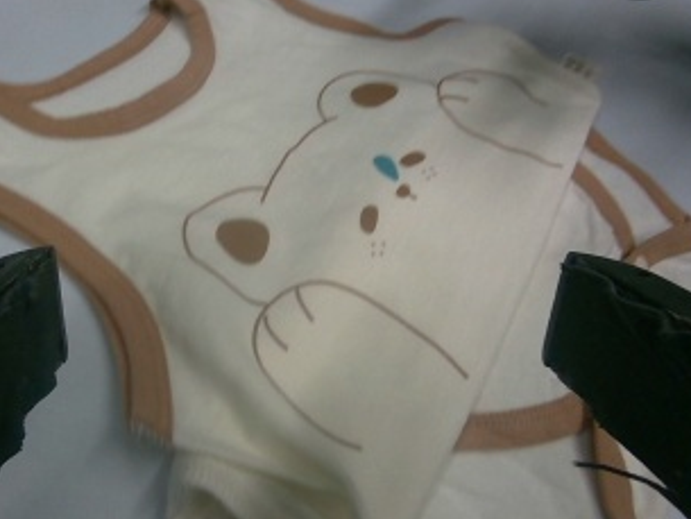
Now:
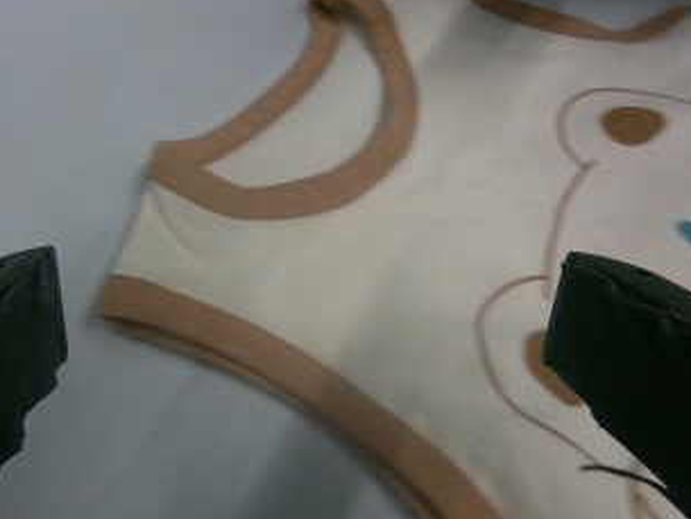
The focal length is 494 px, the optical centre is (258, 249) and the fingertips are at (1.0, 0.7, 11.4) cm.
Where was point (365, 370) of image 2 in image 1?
[102, 233]
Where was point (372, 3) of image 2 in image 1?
[189, 1]
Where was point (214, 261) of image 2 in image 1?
[14, 160]
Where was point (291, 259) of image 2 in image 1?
[72, 163]
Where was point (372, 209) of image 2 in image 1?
[145, 137]
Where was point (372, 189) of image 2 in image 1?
[150, 124]
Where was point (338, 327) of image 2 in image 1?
[92, 206]
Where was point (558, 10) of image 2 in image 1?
[350, 17]
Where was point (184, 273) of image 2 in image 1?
out of view
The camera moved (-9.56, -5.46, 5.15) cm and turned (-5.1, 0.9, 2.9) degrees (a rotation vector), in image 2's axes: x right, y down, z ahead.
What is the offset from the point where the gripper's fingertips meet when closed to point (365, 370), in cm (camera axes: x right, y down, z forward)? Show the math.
Same point in image 1: (102, 233)
Lens distortion: small
Corrected for the turn = (102, 233) rotated by (5.1, -0.9, -2.9) degrees = (91, 197)
Parallax in x = 91 - 365 = -274 px
Pixels from centre = 91 - 258 = -167 px
Depth = (focal length * move right - pixels from centre * move ahead) / parallax = (494 * (-9.56) - (-167) * 5.15) / (-274) = (-4722.64 - (-860.05)) / (-274) = -3862.59 / (-274) = 14.1 cm
Right of the camera = (x - centre x) * depth / focal length = (365 - 258) * 14.1 / 494 = 3.1 cm
Down from the camera = (y - centre y) * depth / focal length = (370 - 249) * 14.1 / 494 = 3.5 cm
Offset = (right, down, depth) - fingertips = (3.1, 3.5, 14.1) - (1.0, 0.7, 11.4) = (2.1, 2.8, 2.7) cm
Between the fingers? no
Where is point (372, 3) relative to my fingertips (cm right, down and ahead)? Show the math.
Same point in image 1: (189, 1)
Lens distortion: small
Corrected for the turn = (189, 1) rotated by (5.1, -0.9, -2.9) degrees = (163, -53)
Parallax in x = 163 - 372 = -209 px
Pixels from centre = 163 - 258 = -95 px
Depth = (focal length * move right - pixels from centre * move ahead) / parallax = (494 * (-9.56) - (-95) * 5.15) / (-209) = (-4722.64 - (-489.25)) / (-209) = -4233.39 / (-209) = 20.3 cm
Right of the camera = (x - centre x) * depth / focal length = (372 - 258) * 20.3 / 494 = 4.7 cm
Down from the camera = (y - centre y) * depth / focal length = (3 - 249) * 20.3 / 494 = -10.1 cm
Offset = (right, down, depth) - fingertips = (4.7, -10.1, 20.3) - (1.0, 0.7, 11.4) = (3.7, -10.8, 8.9) cm
Between the fingers? no
